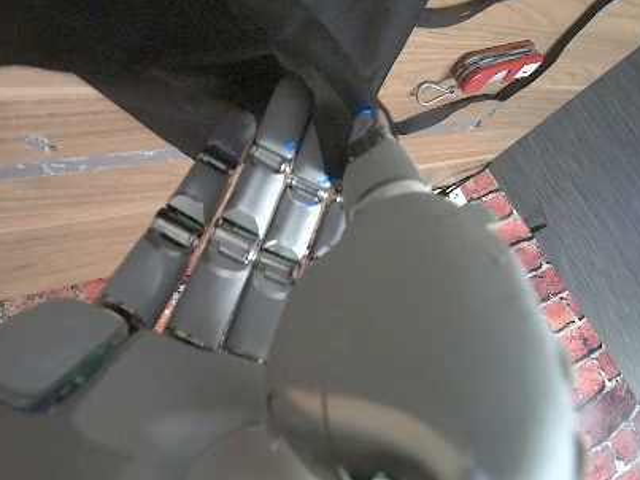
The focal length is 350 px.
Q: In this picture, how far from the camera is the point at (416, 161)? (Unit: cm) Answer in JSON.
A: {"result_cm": 65.1}
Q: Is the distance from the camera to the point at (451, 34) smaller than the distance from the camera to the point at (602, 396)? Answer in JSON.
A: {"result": true}
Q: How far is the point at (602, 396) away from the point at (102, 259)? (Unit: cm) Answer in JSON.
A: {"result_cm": 104.2}
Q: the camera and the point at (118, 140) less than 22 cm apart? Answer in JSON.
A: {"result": false}
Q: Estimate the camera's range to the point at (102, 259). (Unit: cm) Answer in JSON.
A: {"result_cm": 45.1}
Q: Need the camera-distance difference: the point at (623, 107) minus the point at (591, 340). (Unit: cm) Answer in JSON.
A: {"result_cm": 72.5}
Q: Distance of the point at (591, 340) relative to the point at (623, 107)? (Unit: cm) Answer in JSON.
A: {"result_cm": 115.3}
